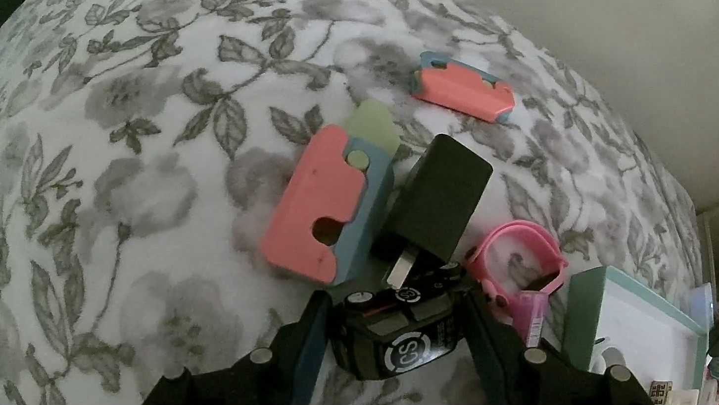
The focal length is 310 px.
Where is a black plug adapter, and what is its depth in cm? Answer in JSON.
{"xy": [433, 209], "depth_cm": 11.9}
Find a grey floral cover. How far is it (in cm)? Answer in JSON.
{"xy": [171, 73], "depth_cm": 13.3}
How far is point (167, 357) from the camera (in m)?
0.096
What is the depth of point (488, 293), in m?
0.140
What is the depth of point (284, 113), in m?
0.151
